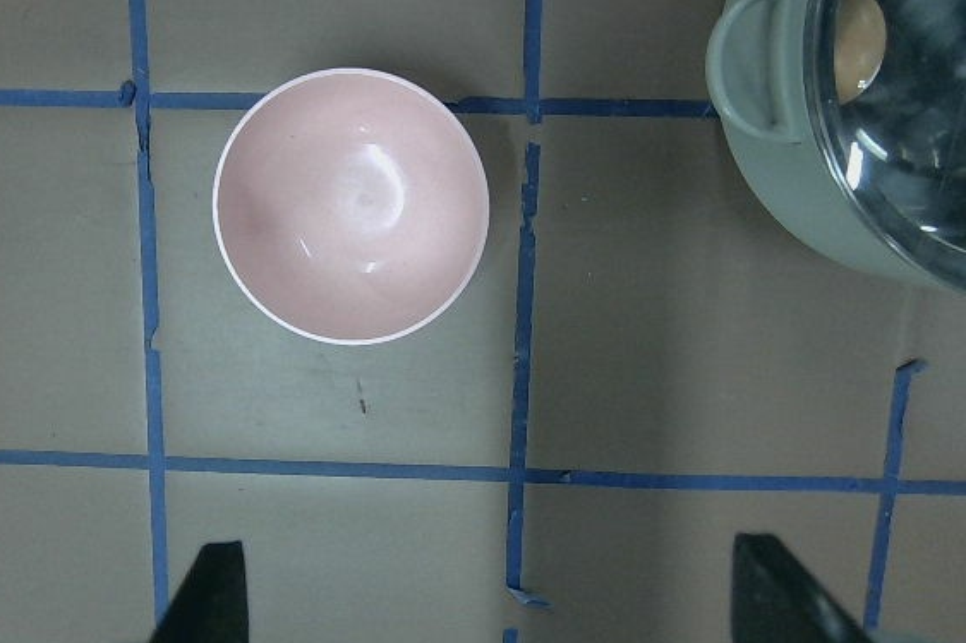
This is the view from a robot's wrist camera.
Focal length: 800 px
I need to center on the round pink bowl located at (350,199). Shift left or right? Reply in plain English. The answer is left.
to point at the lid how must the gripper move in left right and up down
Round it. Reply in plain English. 23 centimetres to the right and 14 centimetres up to line up with the lid.
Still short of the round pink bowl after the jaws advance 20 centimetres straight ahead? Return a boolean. true
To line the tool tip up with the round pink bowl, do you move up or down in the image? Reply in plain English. Up in the wrist-cam view.
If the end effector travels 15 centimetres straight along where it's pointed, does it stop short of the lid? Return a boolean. true
